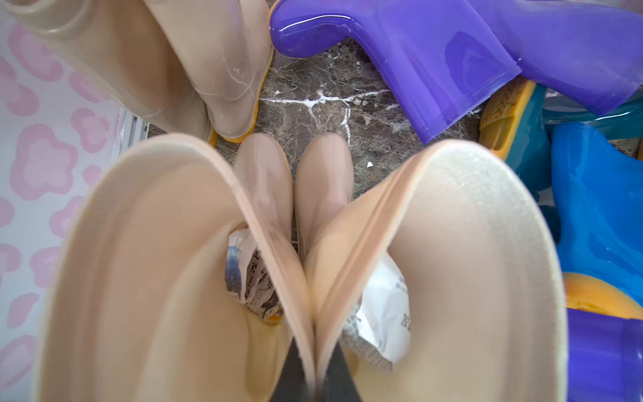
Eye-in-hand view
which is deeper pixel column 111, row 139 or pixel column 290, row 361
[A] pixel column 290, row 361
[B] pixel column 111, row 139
[B] pixel column 111, row 139
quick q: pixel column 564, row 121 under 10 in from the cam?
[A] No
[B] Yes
[A] No
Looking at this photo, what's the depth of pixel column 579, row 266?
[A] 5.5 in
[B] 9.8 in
[B] 9.8 in
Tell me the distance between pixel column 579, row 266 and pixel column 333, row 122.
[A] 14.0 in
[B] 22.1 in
[A] 14.0 in
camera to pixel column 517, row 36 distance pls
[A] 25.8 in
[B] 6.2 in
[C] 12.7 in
[C] 12.7 in
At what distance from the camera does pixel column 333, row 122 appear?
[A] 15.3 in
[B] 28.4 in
[A] 15.3 in
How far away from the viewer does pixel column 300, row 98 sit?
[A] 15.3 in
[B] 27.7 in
[A] 15.3 in
